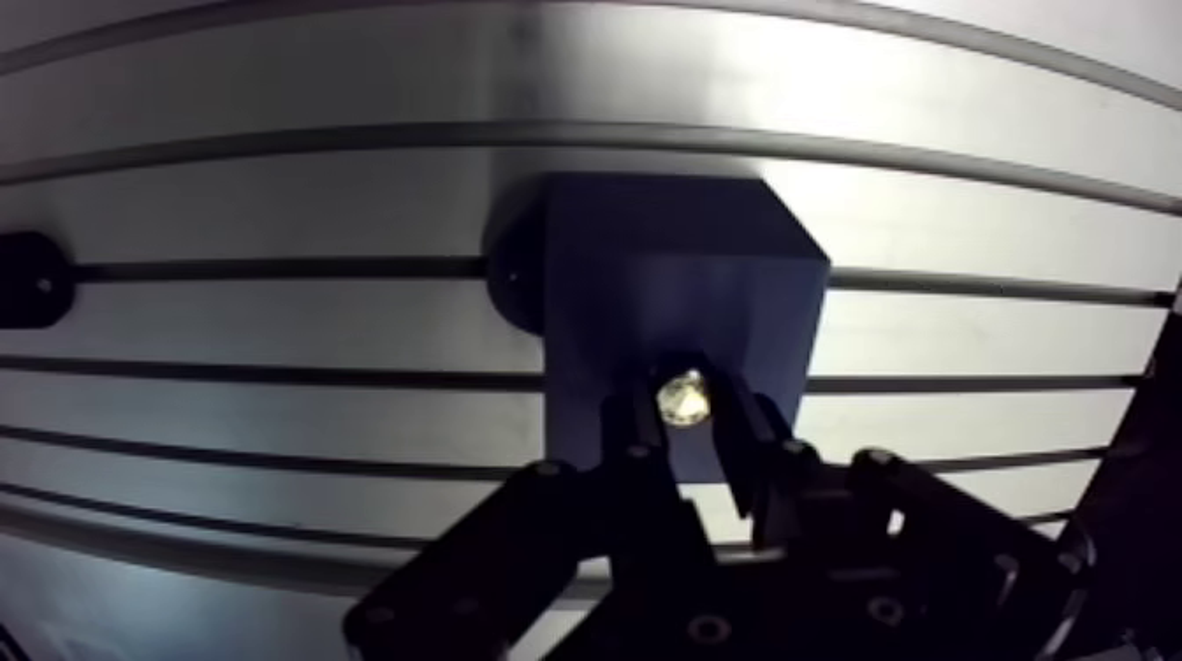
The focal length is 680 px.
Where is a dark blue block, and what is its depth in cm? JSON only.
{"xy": [686, 264], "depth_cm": 16.5}
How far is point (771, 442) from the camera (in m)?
0.14
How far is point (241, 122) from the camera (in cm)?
21.2
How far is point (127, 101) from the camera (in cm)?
20.6
